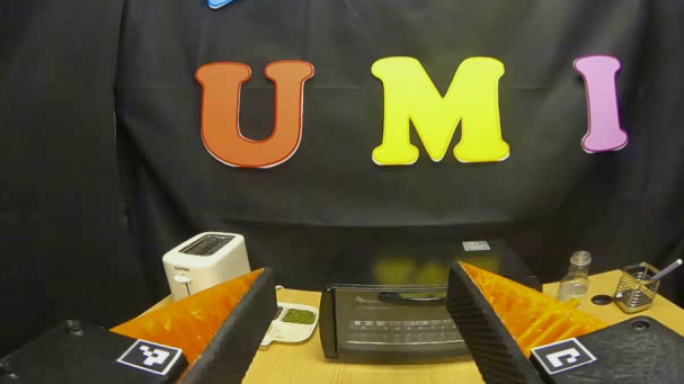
Could you estimate how far the spot at pixel <451, 101> is from the camera?
a) 271 mm
b) 464 mm
c) 797 mm
c)

Would you say the spot at pixel <622, 249> sits under 400 mm away from the camera?
a) No
b) Yes
a)

depth from camera for the spot at pixel <122, 9>
a) 1252 mm
b) 412 mm
c) 719 mm
c)

Give the depth of the spot at pixel <403, 220> relative to the camera.
a) 2357 mm
b) 1413 mm
c) 3932 mm
d) 847 mm
d)

